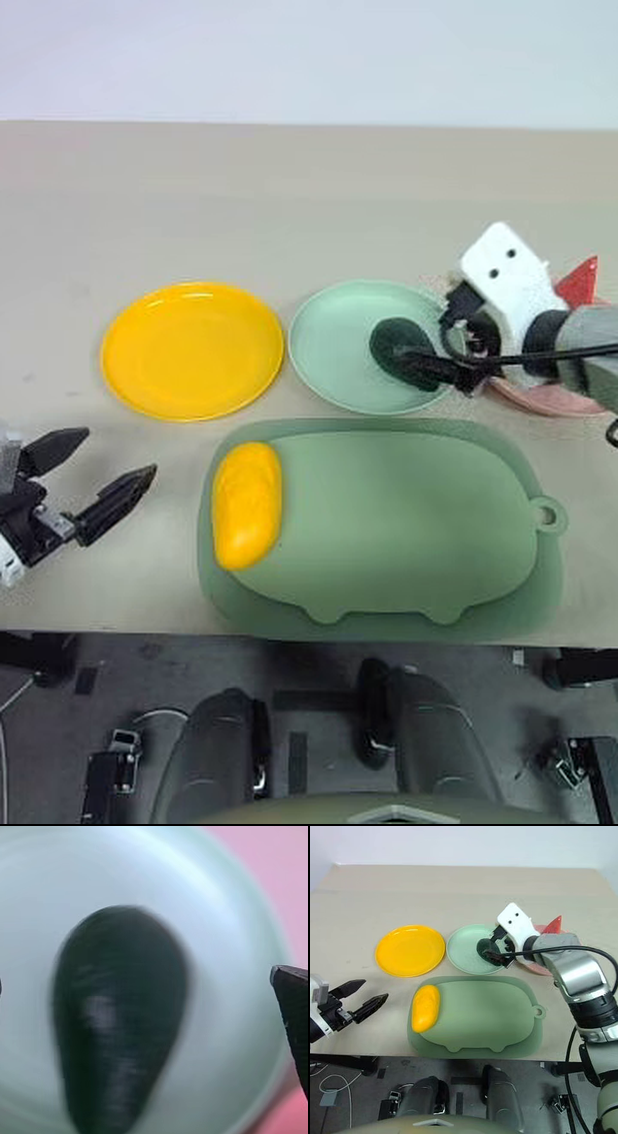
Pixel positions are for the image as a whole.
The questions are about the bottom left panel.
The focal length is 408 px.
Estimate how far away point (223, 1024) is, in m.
0.200
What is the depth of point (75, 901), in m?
0.215
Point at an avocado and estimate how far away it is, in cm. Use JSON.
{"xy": [120, 1030], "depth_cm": 14.0}
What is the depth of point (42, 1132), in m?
0.159
